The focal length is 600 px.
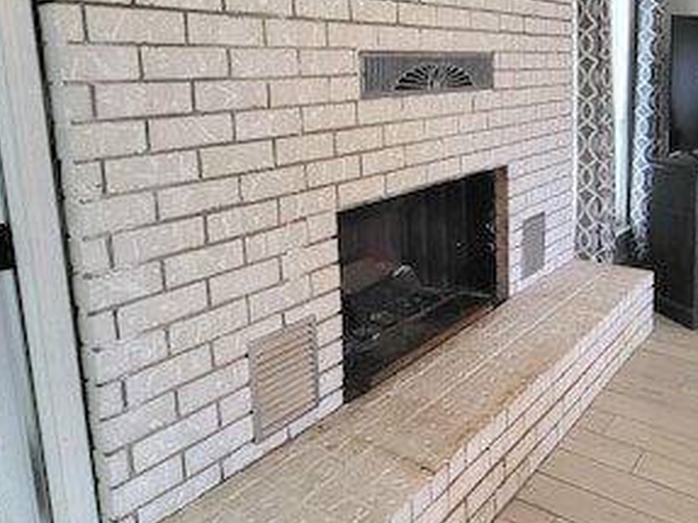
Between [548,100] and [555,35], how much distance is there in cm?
33

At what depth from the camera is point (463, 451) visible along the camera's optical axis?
176cm

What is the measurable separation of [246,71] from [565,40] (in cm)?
185

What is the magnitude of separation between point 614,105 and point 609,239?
85 cm

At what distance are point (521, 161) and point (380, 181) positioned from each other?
899 millimetres

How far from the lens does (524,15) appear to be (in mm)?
2413

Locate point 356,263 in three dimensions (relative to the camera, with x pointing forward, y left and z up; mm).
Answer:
(2285, -57, 6)

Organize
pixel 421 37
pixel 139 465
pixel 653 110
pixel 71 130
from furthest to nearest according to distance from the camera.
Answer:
pixel 653 110 > pixel 421 37 > pixel 139 465 > pixel 71 130

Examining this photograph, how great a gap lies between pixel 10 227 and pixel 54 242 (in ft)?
0.29

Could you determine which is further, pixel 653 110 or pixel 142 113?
pixel 653 110

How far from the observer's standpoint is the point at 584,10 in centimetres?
292

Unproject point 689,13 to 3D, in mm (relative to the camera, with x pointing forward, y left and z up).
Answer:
(3474, -2302, 1681)

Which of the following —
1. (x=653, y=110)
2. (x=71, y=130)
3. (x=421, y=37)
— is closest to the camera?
(x=71, y=130)

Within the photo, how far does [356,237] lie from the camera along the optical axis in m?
2.24

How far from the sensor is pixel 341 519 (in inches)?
62.4

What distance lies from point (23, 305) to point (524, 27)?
1.99m

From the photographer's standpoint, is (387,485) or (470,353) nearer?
(387,485)

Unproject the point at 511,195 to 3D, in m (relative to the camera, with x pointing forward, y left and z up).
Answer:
(2.53, -0.72, 0.29)

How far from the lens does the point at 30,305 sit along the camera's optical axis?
145 centimetres

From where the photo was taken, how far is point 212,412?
169 cm

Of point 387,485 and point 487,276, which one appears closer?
point 387,485

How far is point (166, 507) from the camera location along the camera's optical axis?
1.67 meters

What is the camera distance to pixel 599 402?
7.89 ft
